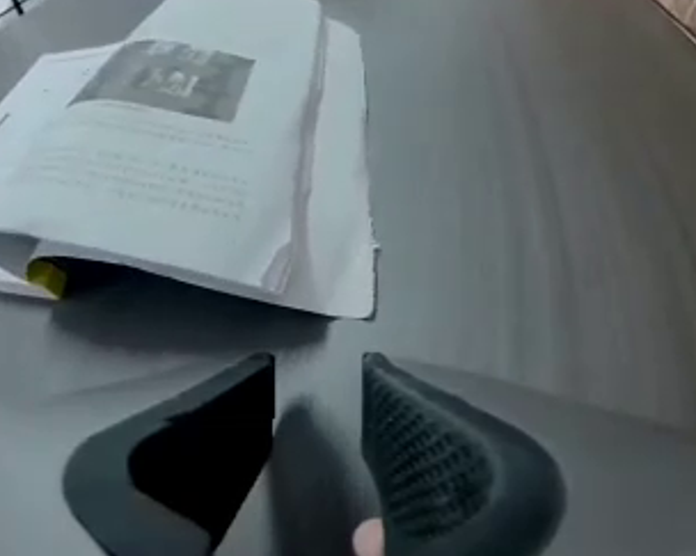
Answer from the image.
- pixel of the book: (161, 156)
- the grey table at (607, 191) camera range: 18.1 centimetres
